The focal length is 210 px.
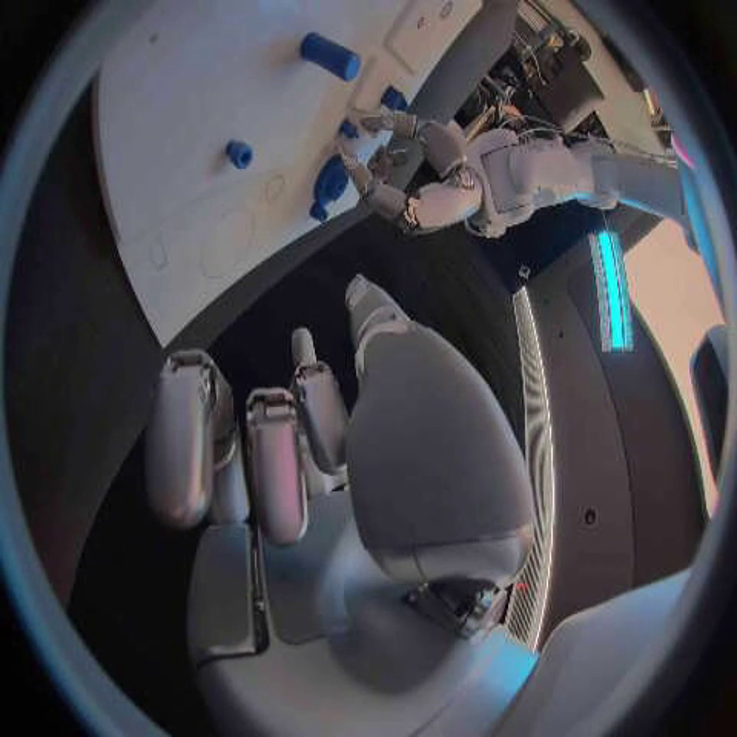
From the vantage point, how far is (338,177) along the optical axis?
0.729ft

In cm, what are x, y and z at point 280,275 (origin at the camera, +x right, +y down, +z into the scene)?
(-14.8, -13.2, 34.0)

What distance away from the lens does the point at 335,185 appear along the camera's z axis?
0.23 m

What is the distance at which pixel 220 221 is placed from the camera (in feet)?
0.43

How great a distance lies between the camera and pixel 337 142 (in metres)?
0.18

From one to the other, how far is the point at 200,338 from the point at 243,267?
0.10m

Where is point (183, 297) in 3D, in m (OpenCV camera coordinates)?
(-0.164, -0.052, 0.143)

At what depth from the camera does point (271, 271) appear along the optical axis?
1.002ft

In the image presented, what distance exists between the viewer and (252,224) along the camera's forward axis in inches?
6.80

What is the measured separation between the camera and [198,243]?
125 mm

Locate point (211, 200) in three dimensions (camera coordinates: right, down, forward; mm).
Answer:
(-113, -99, 109)

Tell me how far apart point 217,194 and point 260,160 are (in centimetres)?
4.2

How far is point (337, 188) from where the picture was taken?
0.23 meters

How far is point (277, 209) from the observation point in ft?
0.62
